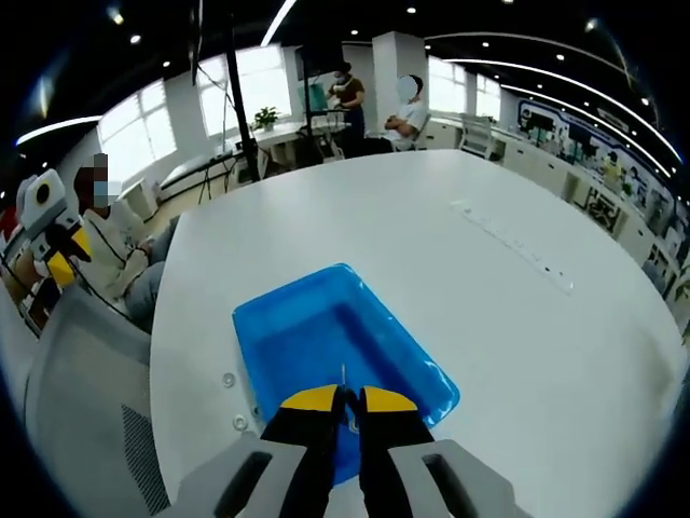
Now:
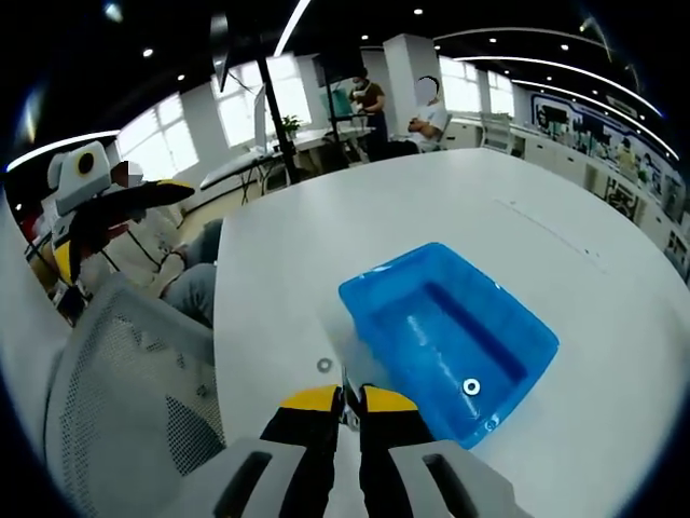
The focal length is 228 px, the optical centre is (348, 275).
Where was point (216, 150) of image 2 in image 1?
[194, 139]
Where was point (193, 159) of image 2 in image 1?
[171, 147]
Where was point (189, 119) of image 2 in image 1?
[170, 106]
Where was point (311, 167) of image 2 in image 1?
[283, 161]
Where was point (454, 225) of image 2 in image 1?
[392, 235]
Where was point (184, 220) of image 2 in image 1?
[159, 209]
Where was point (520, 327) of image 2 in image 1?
[419, 370]
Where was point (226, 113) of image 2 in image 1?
[207, 102]
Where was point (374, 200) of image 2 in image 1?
[317, 205]
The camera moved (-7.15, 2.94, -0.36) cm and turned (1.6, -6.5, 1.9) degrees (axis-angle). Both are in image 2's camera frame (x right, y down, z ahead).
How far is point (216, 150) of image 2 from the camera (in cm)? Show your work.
In image 1: (194, 139)
Lens distortion: too large to triangulate
Depth by eye ~ 316.8 cm
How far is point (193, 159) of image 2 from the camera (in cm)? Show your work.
In image 1: (171, 147)
Lens distortion: too large to triangulate
Depth by eye ~ 306.7 cm
